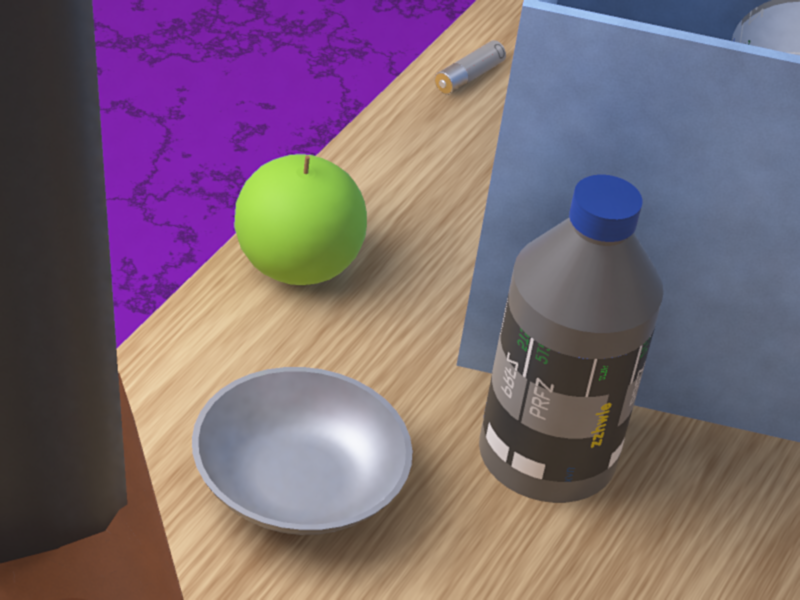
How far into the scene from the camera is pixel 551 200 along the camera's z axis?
3.061 feet

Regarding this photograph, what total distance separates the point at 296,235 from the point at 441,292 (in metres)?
0.094

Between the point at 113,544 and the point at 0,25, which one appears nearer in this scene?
the point at 0,25

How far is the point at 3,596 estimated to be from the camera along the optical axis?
0.599m

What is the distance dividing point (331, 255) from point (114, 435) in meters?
0.404

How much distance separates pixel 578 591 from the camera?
36.06 inches

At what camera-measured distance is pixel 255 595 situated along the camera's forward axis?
89.3cm

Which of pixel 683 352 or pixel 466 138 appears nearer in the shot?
pixel 683 352

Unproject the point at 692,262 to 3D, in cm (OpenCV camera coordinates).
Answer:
(13.7, -1.8, 94.0)

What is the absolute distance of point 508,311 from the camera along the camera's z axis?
0.909m

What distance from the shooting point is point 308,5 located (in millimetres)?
2746

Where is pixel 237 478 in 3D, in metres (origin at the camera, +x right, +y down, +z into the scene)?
(-0.076, 0.083, 0.936)

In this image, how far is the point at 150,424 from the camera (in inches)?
37.87

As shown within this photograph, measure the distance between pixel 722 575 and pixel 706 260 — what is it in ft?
0.481

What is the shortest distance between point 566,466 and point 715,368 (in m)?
0.099

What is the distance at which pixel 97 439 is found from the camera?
23.65 inches

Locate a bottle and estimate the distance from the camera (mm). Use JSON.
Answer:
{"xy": [572, 348], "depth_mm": 886}

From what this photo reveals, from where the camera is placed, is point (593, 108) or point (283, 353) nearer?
point (593, 108)
